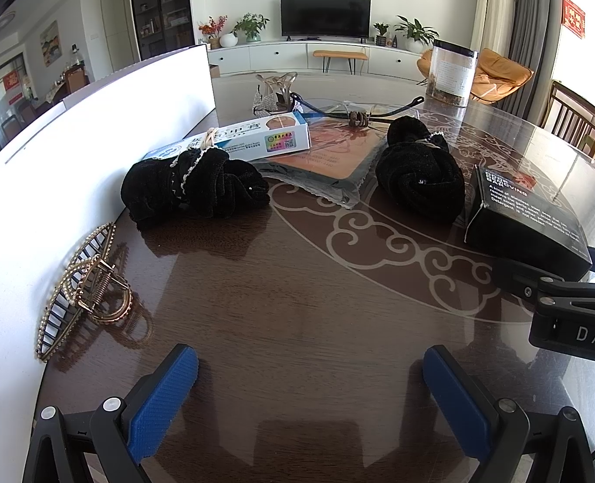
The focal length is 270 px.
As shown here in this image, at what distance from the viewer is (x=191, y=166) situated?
0.485 feet

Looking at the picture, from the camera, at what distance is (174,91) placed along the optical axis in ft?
0.788

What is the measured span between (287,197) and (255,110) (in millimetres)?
157

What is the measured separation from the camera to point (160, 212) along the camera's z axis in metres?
0.168

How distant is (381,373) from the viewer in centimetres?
10.5

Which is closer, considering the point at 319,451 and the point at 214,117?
the point at 319,451

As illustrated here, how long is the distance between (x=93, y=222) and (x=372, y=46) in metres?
2.852

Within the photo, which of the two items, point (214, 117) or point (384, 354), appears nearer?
point (384, 354)

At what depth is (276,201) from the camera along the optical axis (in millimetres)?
187

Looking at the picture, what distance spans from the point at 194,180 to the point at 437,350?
0.155 m

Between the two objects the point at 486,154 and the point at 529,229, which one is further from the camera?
the point at 486,154

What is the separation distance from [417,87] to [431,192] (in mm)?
444

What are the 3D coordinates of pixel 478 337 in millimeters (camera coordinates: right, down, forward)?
(97, 48, 112)

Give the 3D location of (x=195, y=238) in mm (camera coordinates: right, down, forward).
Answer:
(-66, -3, 167)

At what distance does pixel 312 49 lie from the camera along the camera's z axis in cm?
219.9

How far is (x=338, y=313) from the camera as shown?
0.418ft

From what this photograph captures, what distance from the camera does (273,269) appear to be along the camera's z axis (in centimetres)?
14.8

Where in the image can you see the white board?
(54, 165)
